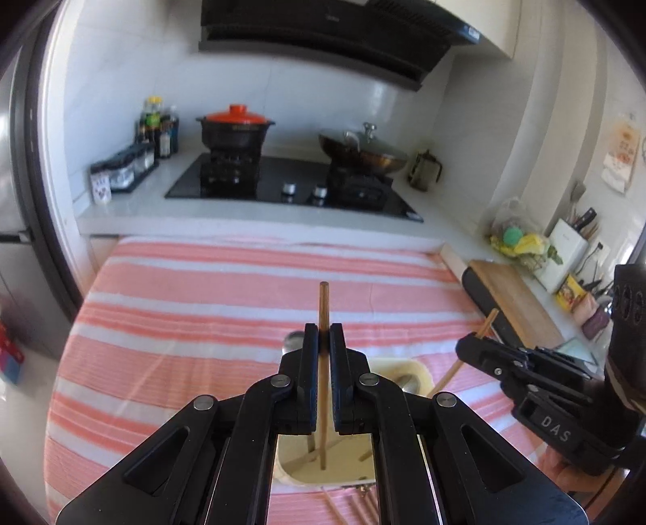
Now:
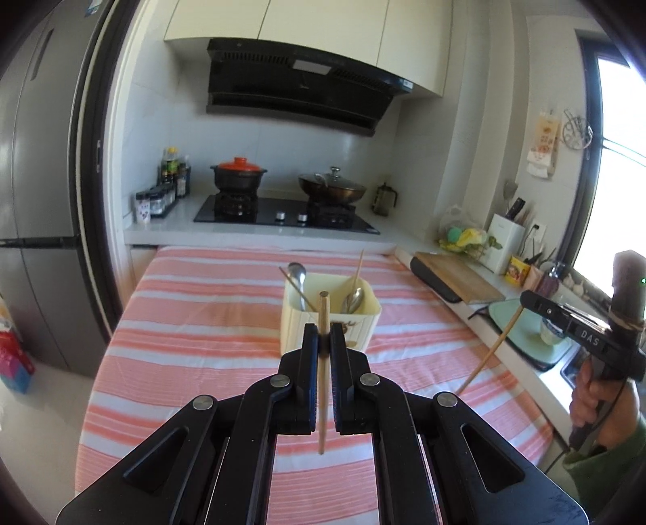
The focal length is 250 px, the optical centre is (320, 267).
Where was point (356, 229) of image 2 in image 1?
[391, 213]
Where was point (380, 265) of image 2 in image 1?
[423, 272]
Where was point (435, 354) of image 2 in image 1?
hidden
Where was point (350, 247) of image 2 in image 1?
[385, 242]
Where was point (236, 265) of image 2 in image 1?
[215, 275]
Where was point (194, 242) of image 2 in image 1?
[161, 232]
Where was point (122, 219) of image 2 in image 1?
[72, 204]
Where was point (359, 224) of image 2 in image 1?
[396, 203]
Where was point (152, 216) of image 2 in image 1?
[115, 192]
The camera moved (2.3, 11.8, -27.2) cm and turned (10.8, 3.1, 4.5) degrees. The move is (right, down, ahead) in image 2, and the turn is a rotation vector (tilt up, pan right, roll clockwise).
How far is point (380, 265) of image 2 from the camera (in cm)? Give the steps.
Same point in image 1: (423, 272)
Lens distortion: too large to triangulate
Estimated depth: about 89.0 cm
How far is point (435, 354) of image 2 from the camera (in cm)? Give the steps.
Same point in image 1: hidden, so can't triangulate
Estimated depth: about 50.3 cm
